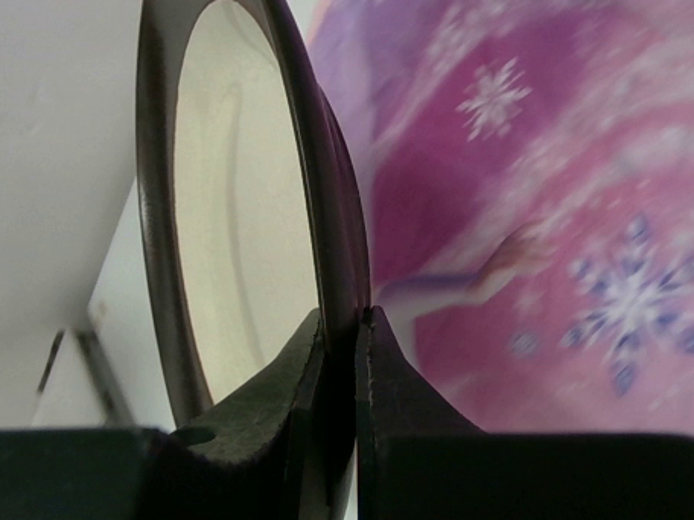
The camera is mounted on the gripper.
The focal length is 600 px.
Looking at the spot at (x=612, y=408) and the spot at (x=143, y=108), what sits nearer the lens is the spot at (x=612, y=408).
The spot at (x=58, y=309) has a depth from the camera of seventy-six centimetres.
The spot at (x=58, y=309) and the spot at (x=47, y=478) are eighty-one centimetres apart.
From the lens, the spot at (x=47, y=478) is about three centimetres away.
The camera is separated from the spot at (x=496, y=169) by thirty centimetres.
